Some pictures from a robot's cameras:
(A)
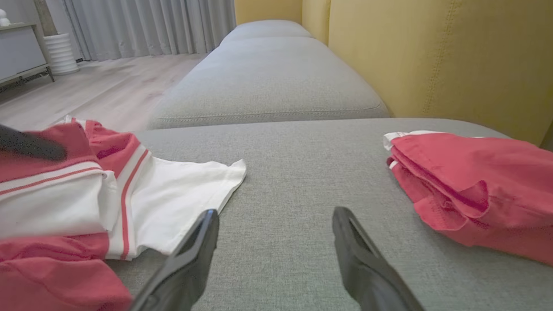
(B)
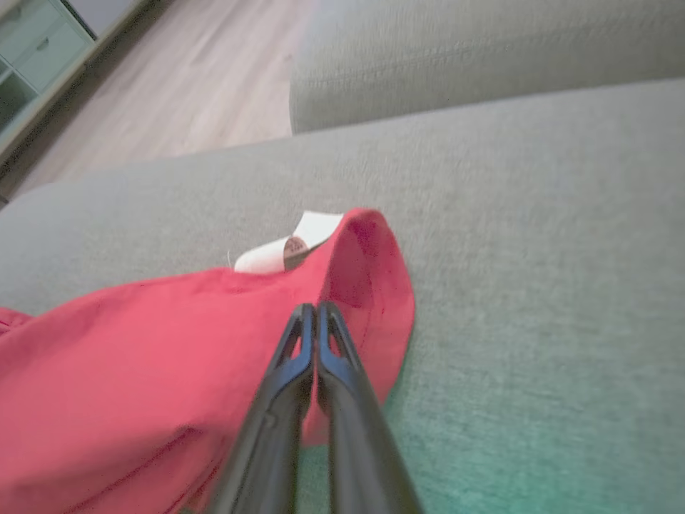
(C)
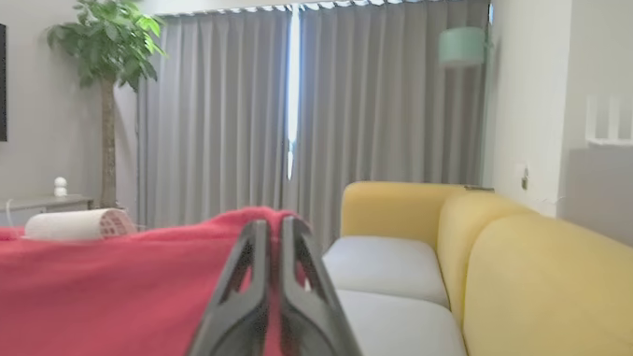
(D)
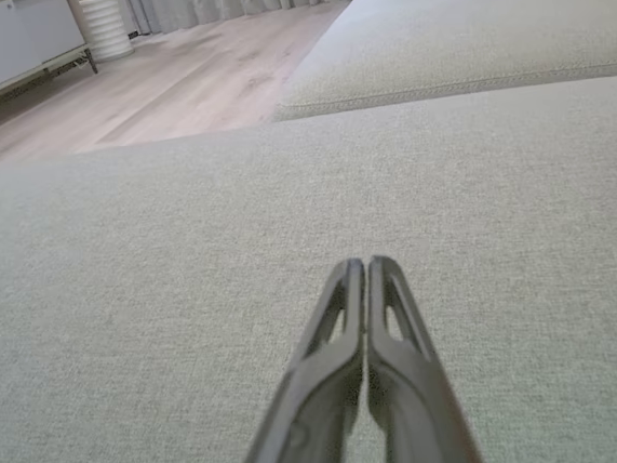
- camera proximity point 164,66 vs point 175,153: Point 175,153.
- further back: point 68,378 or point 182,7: Point 182,7.
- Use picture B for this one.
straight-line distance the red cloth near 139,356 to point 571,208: 18.9 cm.
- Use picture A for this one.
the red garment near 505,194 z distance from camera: 17.8 cm.
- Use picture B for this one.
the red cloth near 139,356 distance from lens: 14.1 cm.
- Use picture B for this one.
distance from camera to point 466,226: 15.8 cm.
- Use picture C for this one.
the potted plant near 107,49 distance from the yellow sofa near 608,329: 328.4 cm.
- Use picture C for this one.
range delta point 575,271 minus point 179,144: -321.2 cm.
